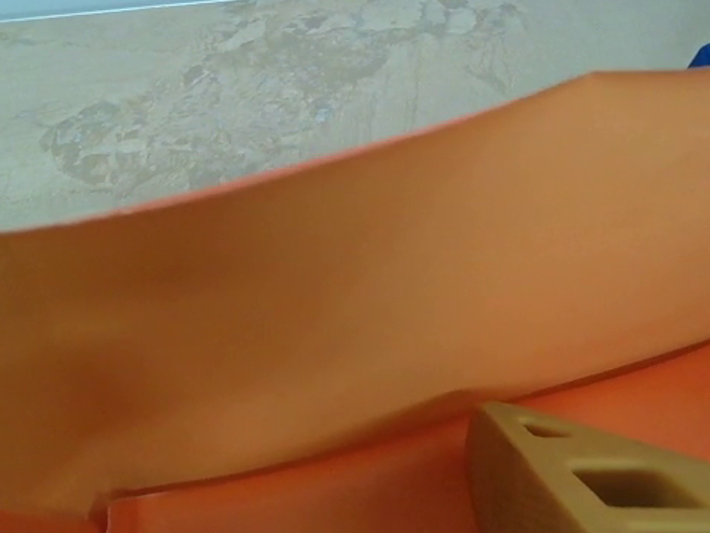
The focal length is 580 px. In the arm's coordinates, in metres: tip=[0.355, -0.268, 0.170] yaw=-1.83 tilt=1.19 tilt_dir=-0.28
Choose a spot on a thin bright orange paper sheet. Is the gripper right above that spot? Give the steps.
Thin bright orange paper sheet: pixel (265, 323)
Spot straight below the gripper: (296, 432)
Error right in the picture ≈ -0.006 m
Error up in the picture ≈ 0.003 m
Picture right, in the arm's axes = (cos(yaw), sin(yaw)) = (cos(-1.83), sin(-1.83)) = (-0.256, -0.967)
Picture up, in the arm's axes = (-sin(yaw), cos(yaw)) = (0.967, -0.256)
Move = error right · picture right + error up · picture up = -0.006 · (-0.256, -0.967) + 0.003 · (0.967, -0.256) = (0.004, 0.005) m
Goal = tip + move = (0.355, -0.268) + (0.004, 0.005) = (0.359, -0.263) m
Length of the move = √(0.004² + 0.005²) = 0.006 m
Lined up (within 0.02 m)? 0.006 < 0.02, so yes
